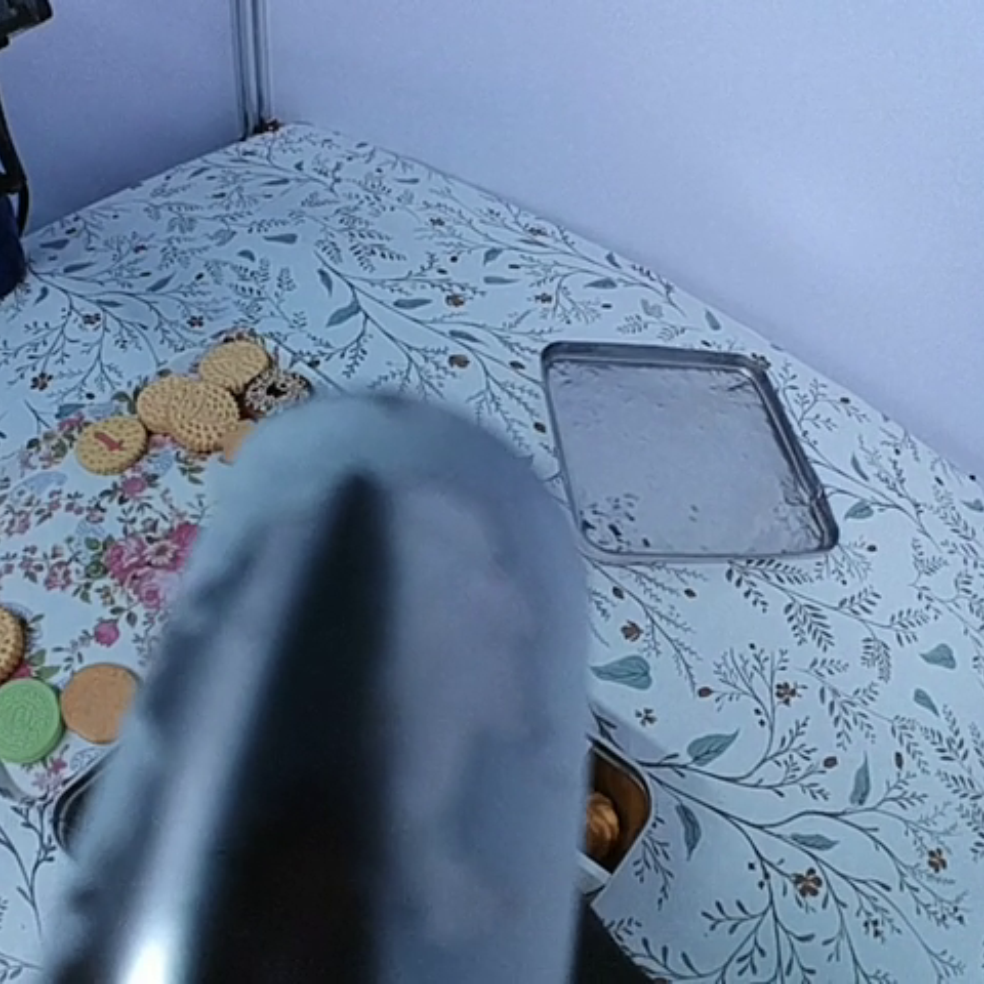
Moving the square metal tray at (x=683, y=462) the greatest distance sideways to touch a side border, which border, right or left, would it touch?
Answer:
Left
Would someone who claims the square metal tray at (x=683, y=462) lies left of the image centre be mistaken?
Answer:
Yes
